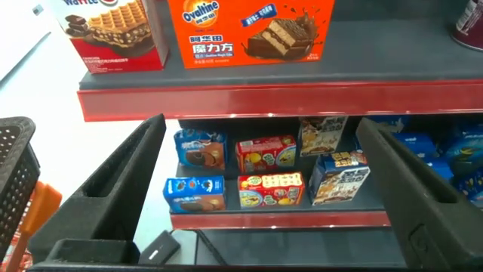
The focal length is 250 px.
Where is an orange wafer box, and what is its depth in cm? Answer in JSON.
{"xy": [247, 32], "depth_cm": 28.2}
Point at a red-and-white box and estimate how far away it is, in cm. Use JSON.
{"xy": [119, 44], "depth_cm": 28.9}
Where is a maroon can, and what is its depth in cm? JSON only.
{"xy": [469, 31], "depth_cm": 32.7}
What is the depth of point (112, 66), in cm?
31.3
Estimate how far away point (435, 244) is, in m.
0.07
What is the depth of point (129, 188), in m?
0.09
